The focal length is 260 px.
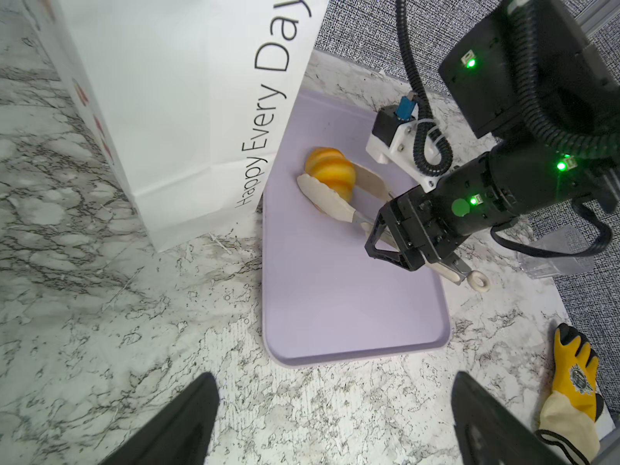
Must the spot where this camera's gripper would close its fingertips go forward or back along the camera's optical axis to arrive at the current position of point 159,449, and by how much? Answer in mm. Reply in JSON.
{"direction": "back", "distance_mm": 25}

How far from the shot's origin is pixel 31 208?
255mm

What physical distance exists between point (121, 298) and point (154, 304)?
0.090ft

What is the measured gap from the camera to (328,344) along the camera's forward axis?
11.63 inches

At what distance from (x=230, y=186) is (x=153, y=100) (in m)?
0.104

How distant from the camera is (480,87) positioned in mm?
175

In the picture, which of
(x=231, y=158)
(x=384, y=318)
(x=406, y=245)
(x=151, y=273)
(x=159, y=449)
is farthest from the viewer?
(x=384, y=318)

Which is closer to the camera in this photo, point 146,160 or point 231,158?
point 146,160

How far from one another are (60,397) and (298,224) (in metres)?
0.251

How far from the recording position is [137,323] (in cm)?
24.8

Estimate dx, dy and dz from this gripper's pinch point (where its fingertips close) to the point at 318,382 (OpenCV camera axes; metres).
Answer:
(0.003, 0.100, 0.187)

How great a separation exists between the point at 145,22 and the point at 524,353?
58.4 centimetres

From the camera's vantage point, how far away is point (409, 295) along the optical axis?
14.16 inches

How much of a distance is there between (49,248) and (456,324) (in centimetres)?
48.2

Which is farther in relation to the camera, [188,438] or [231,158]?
[231,158]

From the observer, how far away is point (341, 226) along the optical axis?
1.186 ft

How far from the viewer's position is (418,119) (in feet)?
0.777

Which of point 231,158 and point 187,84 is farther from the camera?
point 231,158

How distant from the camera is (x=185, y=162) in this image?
184mm

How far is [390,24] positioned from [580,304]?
693 millimetres

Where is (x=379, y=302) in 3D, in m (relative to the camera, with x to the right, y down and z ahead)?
(0.094, 0.088, 0.339)

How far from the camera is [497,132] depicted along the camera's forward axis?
0.594 feet

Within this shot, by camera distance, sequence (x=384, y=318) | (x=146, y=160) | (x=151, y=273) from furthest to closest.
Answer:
(x=384, y=318), (x=151, y=273), (x=146, y=160)

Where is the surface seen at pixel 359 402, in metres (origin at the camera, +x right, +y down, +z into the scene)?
(0.057, 0.180, 0.286)

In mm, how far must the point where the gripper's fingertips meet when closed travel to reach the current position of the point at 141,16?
147

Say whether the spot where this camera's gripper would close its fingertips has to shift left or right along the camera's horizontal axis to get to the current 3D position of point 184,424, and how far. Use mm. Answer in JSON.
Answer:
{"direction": "left", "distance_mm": 44}

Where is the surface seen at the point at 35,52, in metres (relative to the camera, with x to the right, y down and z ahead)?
(-0.288, -0.177, 0.308)
